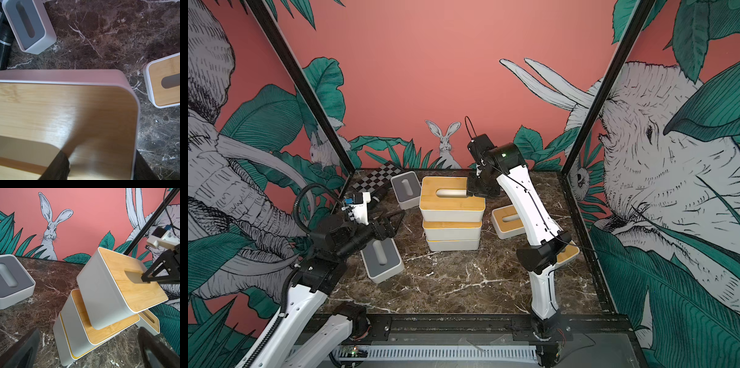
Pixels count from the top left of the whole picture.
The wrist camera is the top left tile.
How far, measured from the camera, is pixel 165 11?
28.3 centimetres

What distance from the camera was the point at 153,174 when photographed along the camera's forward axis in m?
0.06

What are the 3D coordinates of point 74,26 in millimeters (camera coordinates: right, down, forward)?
(-56, -216, 378)

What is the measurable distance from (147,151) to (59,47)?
49.1 cm

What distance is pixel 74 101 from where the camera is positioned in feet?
0.22

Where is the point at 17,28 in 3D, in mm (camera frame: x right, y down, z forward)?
(-261, -206, 391)

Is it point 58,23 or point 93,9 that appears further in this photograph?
point 58,23

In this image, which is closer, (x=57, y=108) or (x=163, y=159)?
(x=57, y=108)

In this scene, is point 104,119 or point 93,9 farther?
point 93,9

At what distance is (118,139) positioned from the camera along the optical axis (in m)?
0.07

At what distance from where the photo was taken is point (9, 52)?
47.3 cm

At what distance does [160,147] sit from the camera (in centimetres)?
33.4

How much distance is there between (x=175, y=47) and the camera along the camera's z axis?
0.29 metres

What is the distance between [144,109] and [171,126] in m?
0.10

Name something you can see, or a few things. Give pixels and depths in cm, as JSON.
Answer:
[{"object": "black cylinder", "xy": [3, 51], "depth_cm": 45.3}]

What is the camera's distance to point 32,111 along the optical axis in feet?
0.26

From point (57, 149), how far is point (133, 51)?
1.107 feet

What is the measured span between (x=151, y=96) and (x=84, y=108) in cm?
27.6
